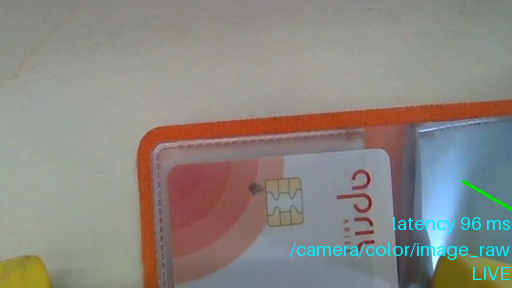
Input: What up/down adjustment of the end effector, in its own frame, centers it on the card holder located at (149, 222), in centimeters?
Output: up by 0.6
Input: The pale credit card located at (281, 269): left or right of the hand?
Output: right
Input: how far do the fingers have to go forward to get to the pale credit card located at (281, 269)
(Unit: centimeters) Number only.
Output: 0.6
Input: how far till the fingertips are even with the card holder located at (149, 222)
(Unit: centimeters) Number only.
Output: 1.3
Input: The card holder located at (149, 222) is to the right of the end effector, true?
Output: No
